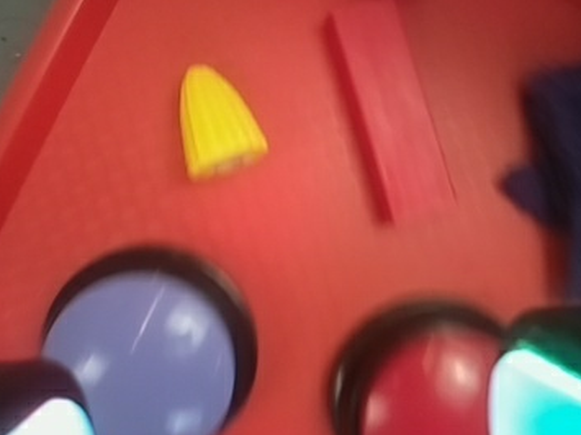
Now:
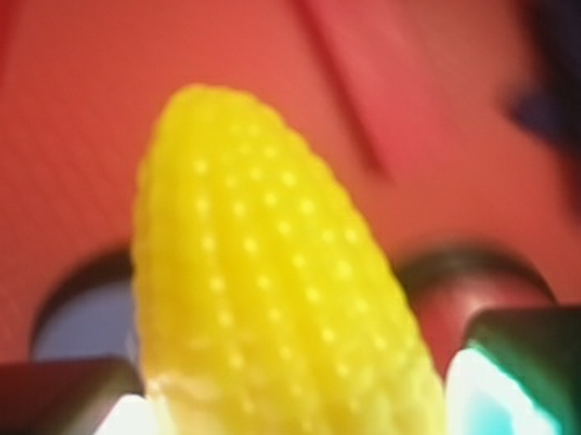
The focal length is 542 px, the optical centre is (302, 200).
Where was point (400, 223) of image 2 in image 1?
[394, 269]
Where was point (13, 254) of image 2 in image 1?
[48, 236]
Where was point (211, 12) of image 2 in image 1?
[262, 60]
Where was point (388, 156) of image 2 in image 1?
[393, 206]
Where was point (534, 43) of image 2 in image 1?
[533, 132]
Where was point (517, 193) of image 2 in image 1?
[503, 261]
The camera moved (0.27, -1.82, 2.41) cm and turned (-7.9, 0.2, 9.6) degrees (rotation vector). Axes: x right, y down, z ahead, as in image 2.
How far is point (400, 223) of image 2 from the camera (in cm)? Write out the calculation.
In image 1: (394, 269)
Lens distortion: small
Corrected for the turn = (394, 269) rotated by (7.9, -0.2, -9.6) degrees = (395, 178)
Disparity in y = 178 − 223 = -45 px
Pixels from centre = 178 − 200 = -22 px
Depth = (focal length × move down − pixels from centre × move ahead) ÷ disparity = (542 × (-1.82) − (-22) × 2.41) ÷ (-45) = (-986.44 − (-53.02)) ÷ (-45) = -933.42 ÷ (-45) = 20.7 cm
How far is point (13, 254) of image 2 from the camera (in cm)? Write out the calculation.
In image 1: (48, 236)
Lens distortion: too large to triangulate
Depth by eye ≈ 19.6 cm
